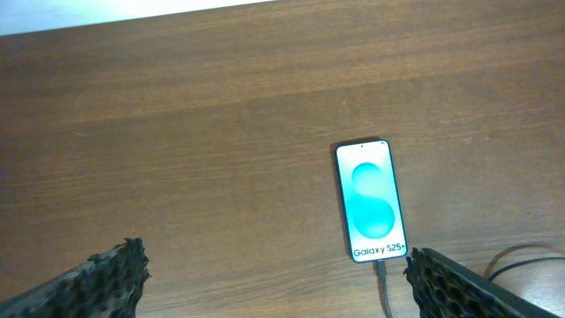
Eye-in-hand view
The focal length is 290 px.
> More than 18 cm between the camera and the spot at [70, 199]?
Yep
